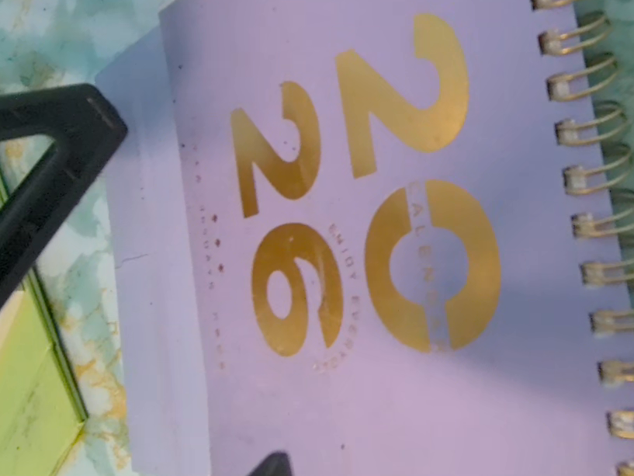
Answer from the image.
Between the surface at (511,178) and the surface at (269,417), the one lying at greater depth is the surface at (269,417).
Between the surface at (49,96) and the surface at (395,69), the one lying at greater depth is the surface at (49,96).
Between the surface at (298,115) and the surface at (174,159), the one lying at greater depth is the surface at (174,159).
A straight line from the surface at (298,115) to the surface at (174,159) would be 7 centimeters long.
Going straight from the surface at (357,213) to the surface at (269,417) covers 7 centimeters.
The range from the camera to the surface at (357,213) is 13 centimeters.
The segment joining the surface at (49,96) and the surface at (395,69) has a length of 9 centimeters.
